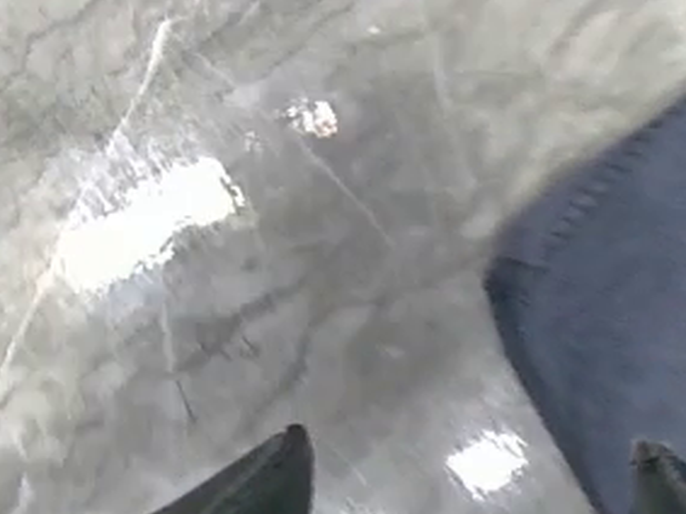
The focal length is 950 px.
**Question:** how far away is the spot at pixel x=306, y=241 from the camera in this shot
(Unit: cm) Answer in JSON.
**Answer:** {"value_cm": 22.4}

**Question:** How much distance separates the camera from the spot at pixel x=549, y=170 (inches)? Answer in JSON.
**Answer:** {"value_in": 8.9}

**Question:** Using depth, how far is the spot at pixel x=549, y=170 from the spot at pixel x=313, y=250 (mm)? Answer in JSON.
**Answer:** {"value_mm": 59}

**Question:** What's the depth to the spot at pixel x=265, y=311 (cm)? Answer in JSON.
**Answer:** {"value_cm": 22.5}

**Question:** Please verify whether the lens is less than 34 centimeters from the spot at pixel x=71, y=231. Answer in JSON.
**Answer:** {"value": true}

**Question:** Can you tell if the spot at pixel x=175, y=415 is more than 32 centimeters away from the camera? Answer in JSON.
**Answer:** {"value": false}

